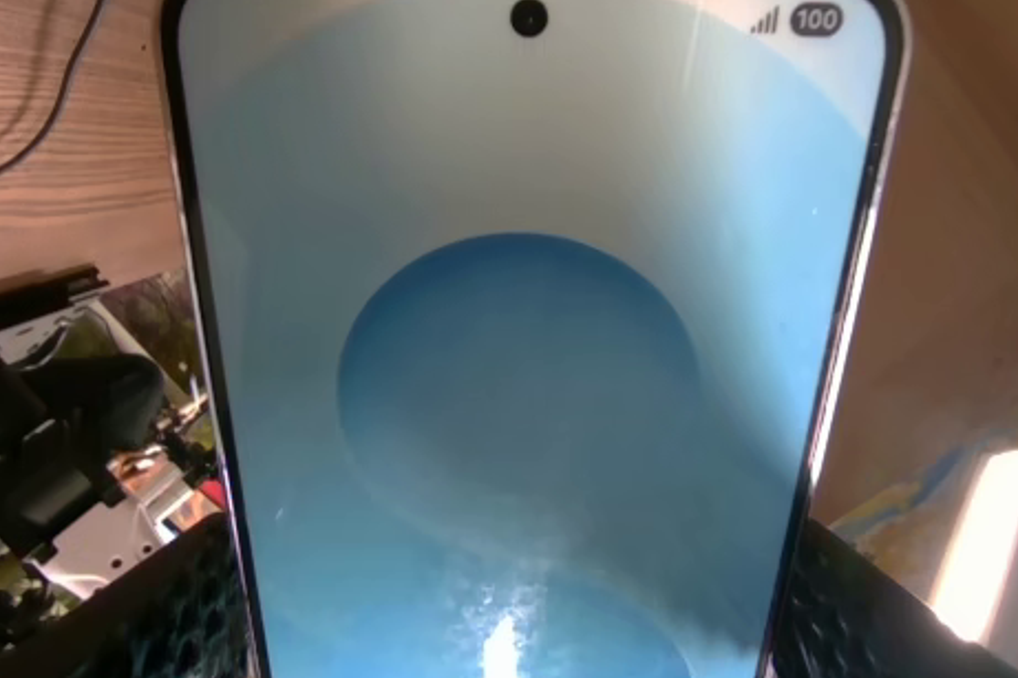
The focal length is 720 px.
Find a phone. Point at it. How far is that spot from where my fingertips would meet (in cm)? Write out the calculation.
Where the fingertips would meet: pixel (506, 552), depth ≈ 9.5 cm
Phone: pixel (528, 153), depth ≈ 7.1 cm
Forward = object depth - fingertip depth = 7.1 - 9.5 = -2.4 cm
Right of the fingertips ≈ 0.3 cm
Down from the fingertips ≈ -4.8 cm
Distance = sqrt(forward^2 + right^2 + down^2) = sqrt((-2.4)^2 + 0.3^2 + (-4.8)^2) = 5.4 cm
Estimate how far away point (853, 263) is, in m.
0.075
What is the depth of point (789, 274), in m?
0.075
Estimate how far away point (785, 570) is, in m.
0.085
